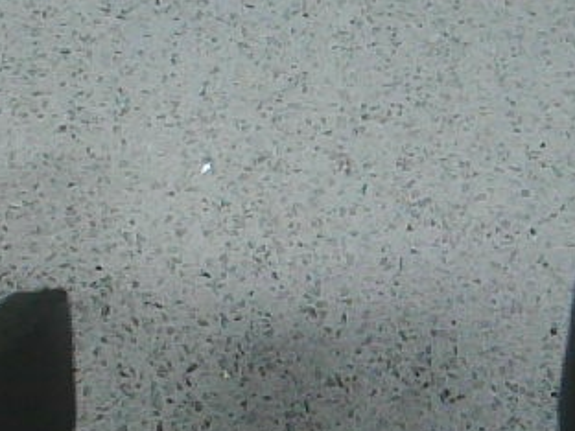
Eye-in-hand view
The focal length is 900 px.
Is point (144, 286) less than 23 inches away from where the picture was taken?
yep
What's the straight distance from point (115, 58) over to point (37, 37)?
1.1 inches
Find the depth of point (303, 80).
12.5 inches
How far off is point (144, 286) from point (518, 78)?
5.9 inches
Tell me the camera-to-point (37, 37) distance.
12.6 inches
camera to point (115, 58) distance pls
12.5 inches
